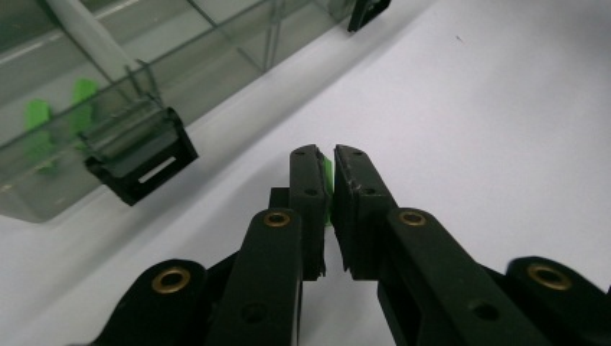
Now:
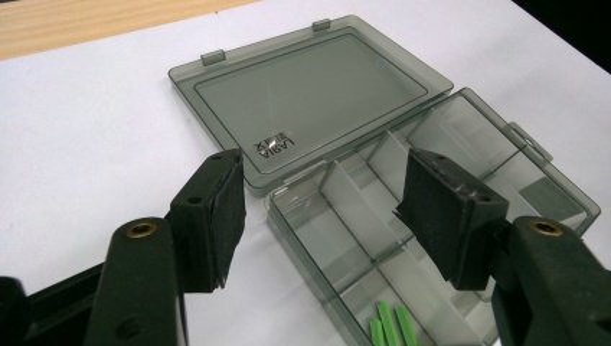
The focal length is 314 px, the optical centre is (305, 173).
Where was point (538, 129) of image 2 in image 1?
out of view
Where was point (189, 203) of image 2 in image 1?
on the gripper
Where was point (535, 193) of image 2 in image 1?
out of view
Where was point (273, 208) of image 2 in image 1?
out of view
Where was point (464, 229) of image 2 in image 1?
on the gripper
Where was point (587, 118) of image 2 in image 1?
out of view
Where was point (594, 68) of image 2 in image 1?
out of view
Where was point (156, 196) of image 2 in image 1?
out of view
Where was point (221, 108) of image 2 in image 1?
out of view
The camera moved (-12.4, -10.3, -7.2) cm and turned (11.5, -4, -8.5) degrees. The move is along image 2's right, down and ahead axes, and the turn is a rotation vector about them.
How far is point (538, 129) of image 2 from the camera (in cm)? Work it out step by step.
Same point in image 1: out of view, so can't triangulate
Estimated depth ≈ 31.4 cm
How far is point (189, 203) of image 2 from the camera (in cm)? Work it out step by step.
Same point in image 1: it moves with the camera, so can't triangulate
Estimated depth ≈ 6.6 cm
